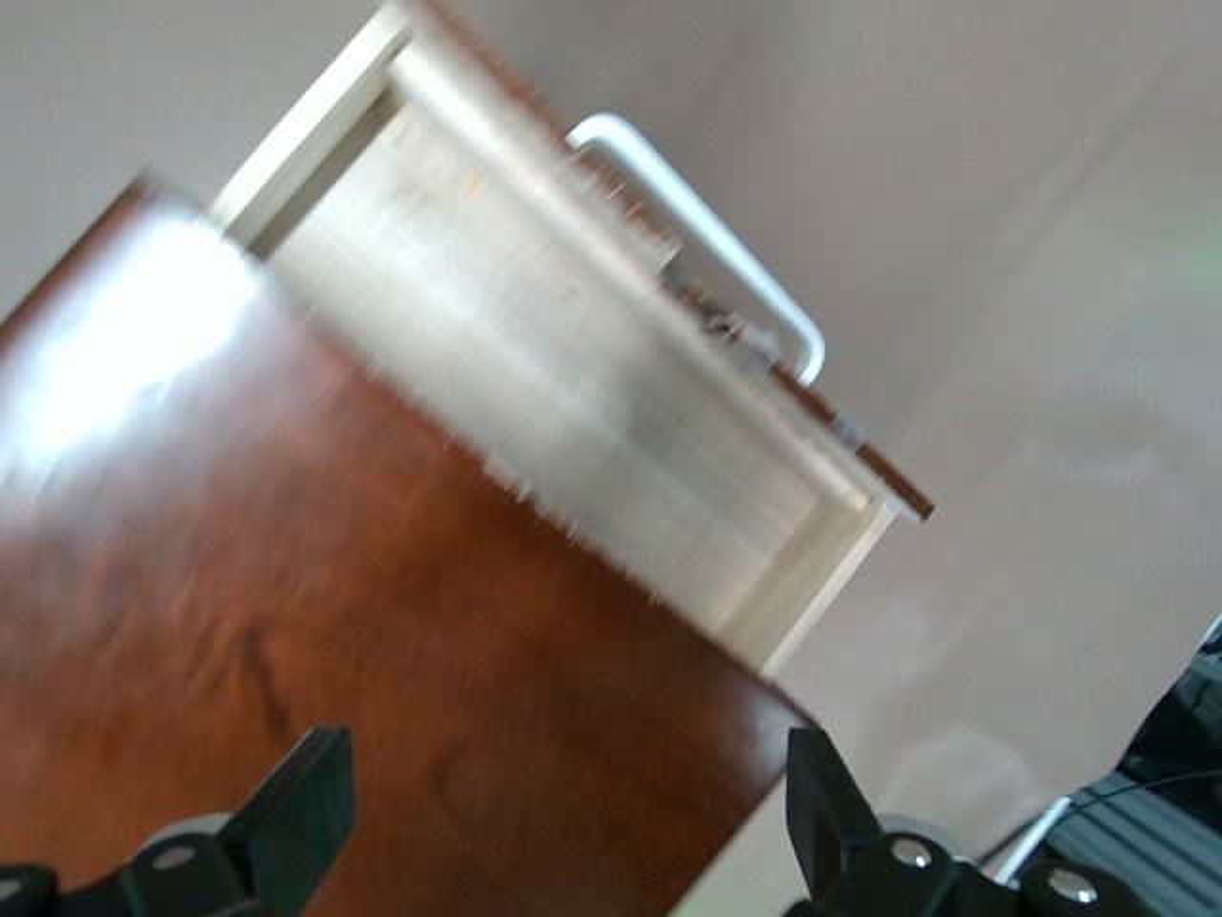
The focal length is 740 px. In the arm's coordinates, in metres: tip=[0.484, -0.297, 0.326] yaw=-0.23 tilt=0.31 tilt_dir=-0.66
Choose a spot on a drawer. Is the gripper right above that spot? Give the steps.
Drawer: pixel (573, 402)
Going straight down, the gripper lands at: (496, 564)
Error right in the image ≈ 0.051 m
Error up in the image ≈ 0.049 m
Image right, in the arm's axes = (cos(yaw), sin(yaw)) = (cos(-0.23), sin(-0.23)) = (0.974, -0.228)
Image up, in the arm's axes = (-sin(yaw), cos(yaw)) = (0.228, 0.974)
Move = error right · image right + error up · image up = 0.051 · (0.974, -0.228) + 0.049 · (0.228, 0.974) = (0.061, 0.036) m
New position = tip + move = (0.484, -0.297) + (0.061, 0.036) = (0.545, -0.261) m
Distance to move = √(0.061² + 0.036²) = 0.071 m
Lined up (within 0.02 m)? 0.071 ≥ 0.02, so no
